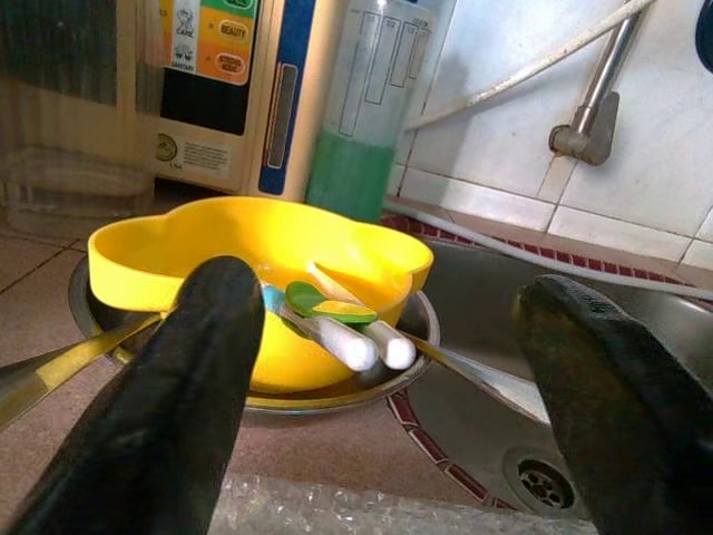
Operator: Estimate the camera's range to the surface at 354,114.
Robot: 0.307 meters
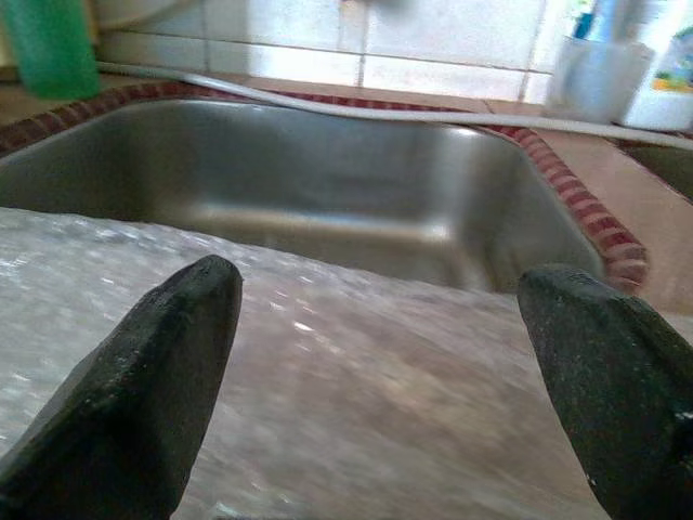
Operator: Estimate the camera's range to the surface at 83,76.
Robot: 0.391 meters
